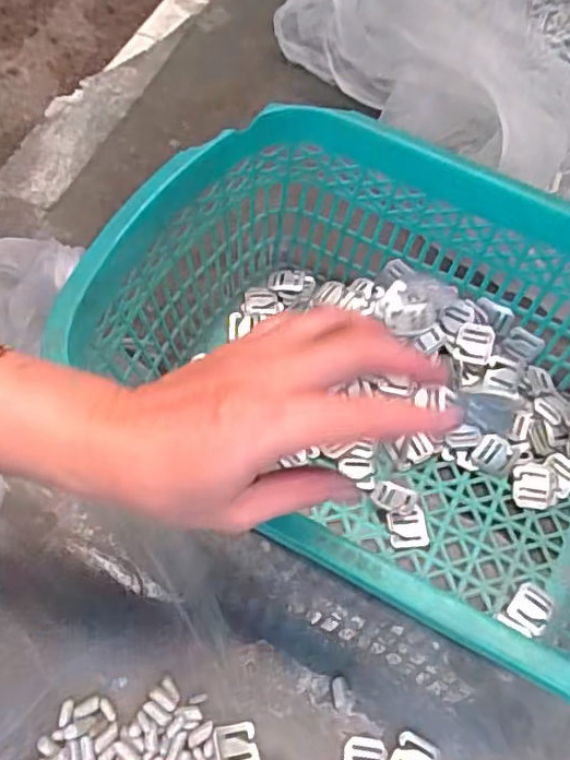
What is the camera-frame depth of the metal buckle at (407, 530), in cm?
50.6
